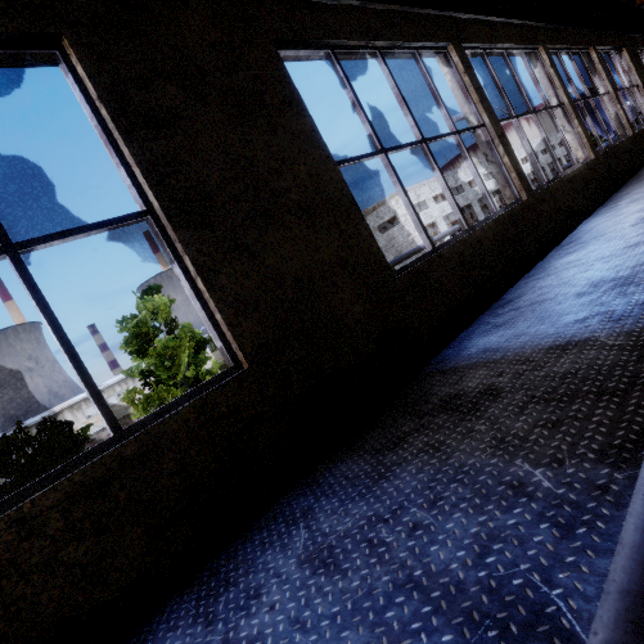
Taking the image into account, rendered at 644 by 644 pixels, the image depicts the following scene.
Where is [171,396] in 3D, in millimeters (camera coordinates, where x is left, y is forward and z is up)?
(6936, 18482, -3431)

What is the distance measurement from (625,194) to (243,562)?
31.8ft

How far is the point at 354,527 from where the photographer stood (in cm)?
208

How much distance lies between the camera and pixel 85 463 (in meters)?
2.28

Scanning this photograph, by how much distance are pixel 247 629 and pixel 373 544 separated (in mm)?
657

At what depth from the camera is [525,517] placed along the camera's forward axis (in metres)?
1.59

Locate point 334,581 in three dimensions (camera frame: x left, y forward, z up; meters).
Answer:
(-0.05, 1.76, -1.13)

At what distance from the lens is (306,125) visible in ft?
13.4

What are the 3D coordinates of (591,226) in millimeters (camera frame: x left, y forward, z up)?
(-4364, 6927, 1535)

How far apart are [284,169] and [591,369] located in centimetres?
284

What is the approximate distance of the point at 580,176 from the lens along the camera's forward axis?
8.41 meters

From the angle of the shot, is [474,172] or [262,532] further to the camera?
[474,172]

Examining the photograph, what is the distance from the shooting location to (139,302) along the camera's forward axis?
1798 cm

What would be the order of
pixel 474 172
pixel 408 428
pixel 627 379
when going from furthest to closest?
pixel 474 172 > pixel 408 428 > pixel 627 379

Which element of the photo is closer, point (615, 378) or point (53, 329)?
point (615, 378)

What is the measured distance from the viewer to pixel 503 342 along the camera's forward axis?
366cm

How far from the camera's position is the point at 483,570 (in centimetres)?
144

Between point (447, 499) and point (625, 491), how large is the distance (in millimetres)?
697

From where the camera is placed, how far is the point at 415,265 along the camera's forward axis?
15.0 feet

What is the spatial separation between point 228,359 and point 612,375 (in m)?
2.37

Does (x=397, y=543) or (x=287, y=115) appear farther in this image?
(x=287, y=115)

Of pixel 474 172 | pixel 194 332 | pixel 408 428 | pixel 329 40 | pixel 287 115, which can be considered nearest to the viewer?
pixel 408 428

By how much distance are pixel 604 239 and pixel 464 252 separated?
1.96m
